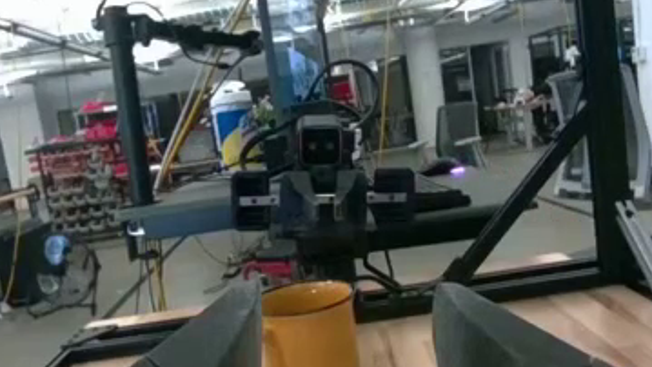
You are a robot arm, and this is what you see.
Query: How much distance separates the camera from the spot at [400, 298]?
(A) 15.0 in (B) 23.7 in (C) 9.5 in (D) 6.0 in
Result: B
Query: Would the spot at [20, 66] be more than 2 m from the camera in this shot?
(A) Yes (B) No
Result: A
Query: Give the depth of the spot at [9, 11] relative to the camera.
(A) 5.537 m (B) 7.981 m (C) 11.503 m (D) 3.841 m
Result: D
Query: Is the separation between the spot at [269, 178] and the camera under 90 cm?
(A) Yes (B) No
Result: A
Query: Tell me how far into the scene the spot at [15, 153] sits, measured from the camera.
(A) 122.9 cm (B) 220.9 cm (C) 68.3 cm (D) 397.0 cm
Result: D
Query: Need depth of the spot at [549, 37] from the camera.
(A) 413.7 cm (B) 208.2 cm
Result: A
